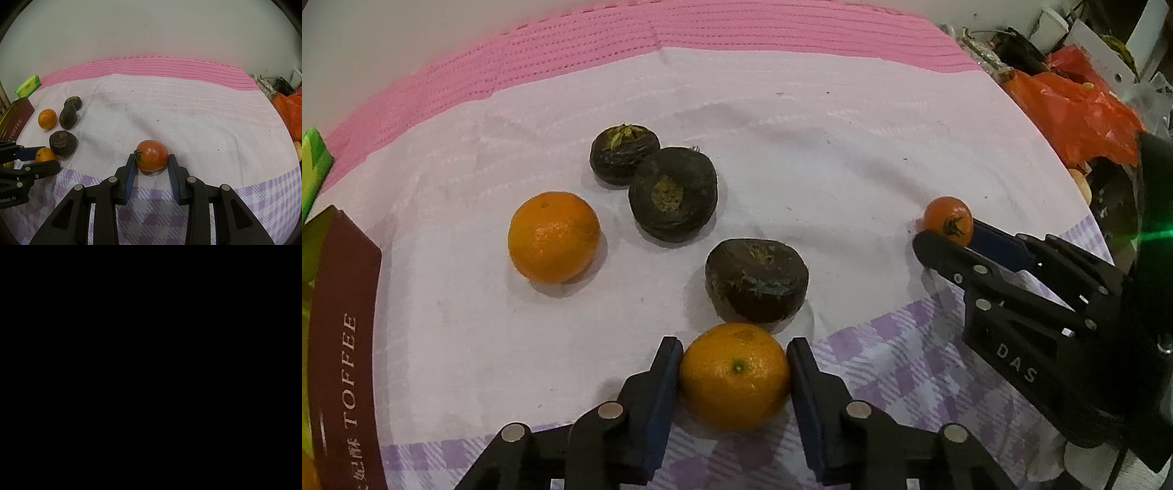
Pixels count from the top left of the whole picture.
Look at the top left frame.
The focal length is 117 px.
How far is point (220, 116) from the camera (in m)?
0.174
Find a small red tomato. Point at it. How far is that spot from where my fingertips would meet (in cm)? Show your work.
Where the fingertips would meet: at (152, 159), depth ≈ 12.9 cm
Small red tomato: at (152, 155), depth ≈ 10.3 cm
Ahead = object depth − fingertip depth = 10.3 − 12.9 = -2.6 cm
Right of the fingertips ≈ 0.0 cm
Down from the fingertips ≈ -1.1 cm
Straight-line distance = √(ahead² + right² + down²) = √((-2.6)² + 0.0² + (-1.1)²) = 2.8 cm
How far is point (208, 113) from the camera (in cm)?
17.9
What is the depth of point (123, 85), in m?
0.227
